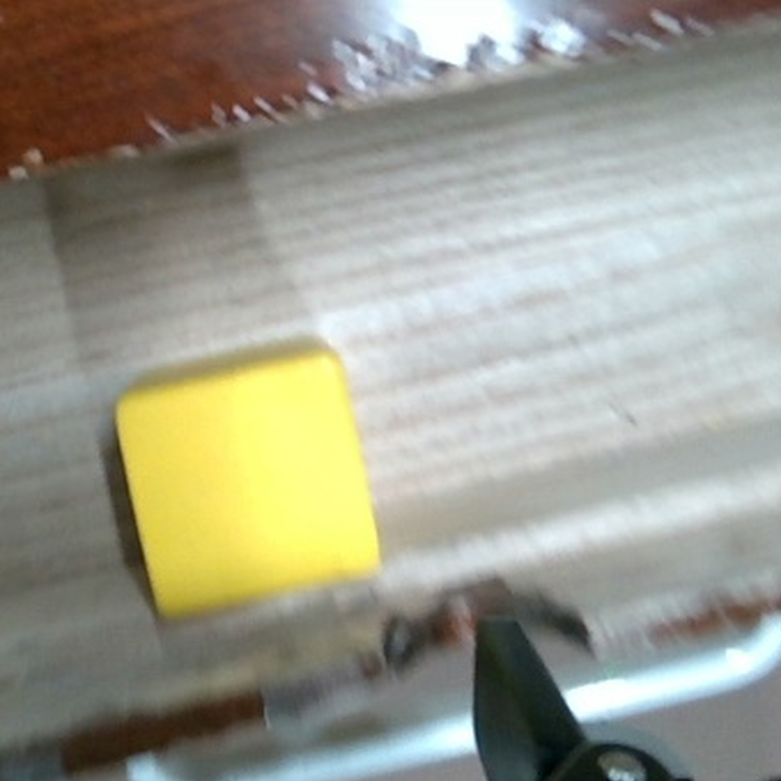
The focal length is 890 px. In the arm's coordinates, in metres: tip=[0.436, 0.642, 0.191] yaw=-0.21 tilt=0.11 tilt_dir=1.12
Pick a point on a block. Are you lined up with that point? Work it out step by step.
Block: pixel (242, 481)
Where the gripper would land: (226, 593)
Gap right in the picture ≈ 0.004 m
Gap up in the picture ≈ 0.024 m
Picture right, in the arm's axes = (cos(yaw), sin(yaw)) = (cos(-0.21), sin(-0.21)) = (0.978, -0.208)
Picture up, in the arm's axes = (-sin(yaw), cos(yaw)) = (0.208, 0.978)
Move = gap right × picture right + gap up × picture up = 0.004 × (0.978, -0.208) + 0.024 × (0.208, 0.978) = (0.009, 0.023) m
New position = tip + move = (0.436, 0.642) + (0.009, 0.023) = (0.445, 0.665) m
Length of the move = √(0.009² + 0.023²) = 0.025 m
Lined up (within 0.02 m)? 0.025 ≥ 0.02, so no
